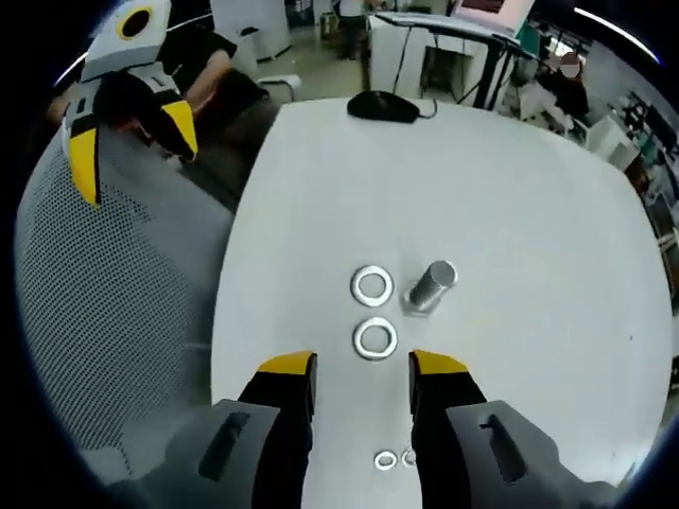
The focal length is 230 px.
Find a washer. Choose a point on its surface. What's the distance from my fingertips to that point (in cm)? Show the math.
Where the fingertips would meet: pixel (371, 346), depth ≈ 12.8 cm
Washer: pixel (368, 270), depth ≈ 19.4 cm
Ahead = object depth − fingertip depth = 19.4 − 12.8 = 6.6 cm
Right of the fingertips ≈ 0.3 cm
Down from the fingertips ≈ -4.2 cm
Straight-line distance = √(ahead² + right² + down²) = √(6.6² + 0.3² + (-4.2)²) = 7.8 cm
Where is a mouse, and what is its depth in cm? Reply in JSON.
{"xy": [373, 105], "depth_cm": 28.3}
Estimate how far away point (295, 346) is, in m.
0.169
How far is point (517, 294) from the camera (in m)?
0.178
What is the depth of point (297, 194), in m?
0.238
